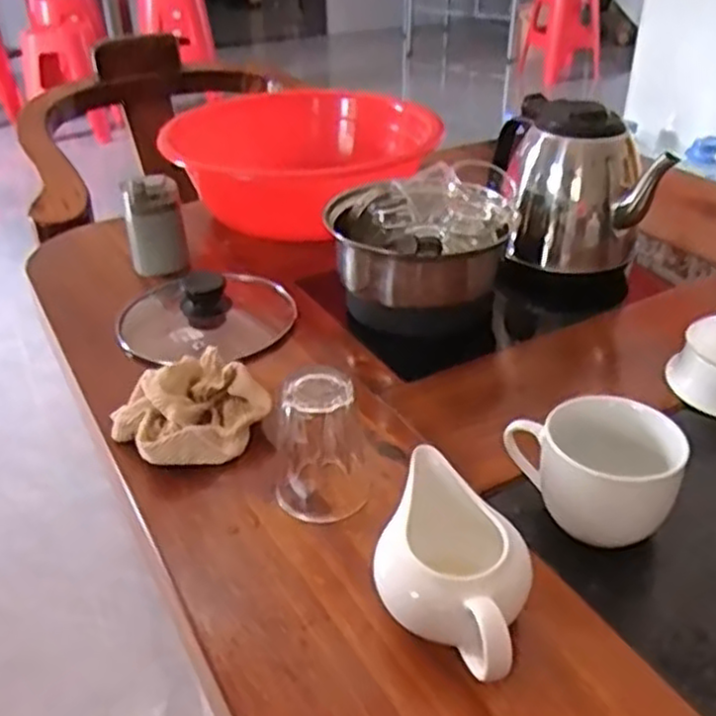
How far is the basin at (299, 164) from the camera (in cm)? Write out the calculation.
Endpoints: (156, 141), (443, 139)
True size ≈ 32.1 cm
Size in the image = √((443 - 156)² + (141 - 139)²) = 287 px
Focal length ≈ 760 px
Depth = focal length × true size / size in the image = 760 × 32.1 / 287 = 85.0 cm
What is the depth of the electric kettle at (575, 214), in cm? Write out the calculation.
Endpoints: (582, 100), (582, 309)
True size ≈ 20.1 cm
Size in the image = 309 - 100 = 209 px
Depth = focal length × true size / size in the image = 760 × 20.1 / 209 = 73.1 cm
